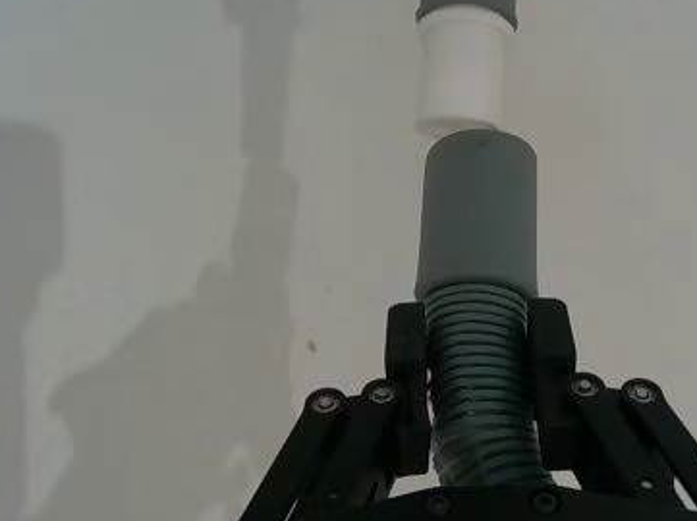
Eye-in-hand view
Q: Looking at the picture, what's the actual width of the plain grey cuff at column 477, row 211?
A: 2.5cm.
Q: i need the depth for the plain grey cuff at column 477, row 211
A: 16.4cm.
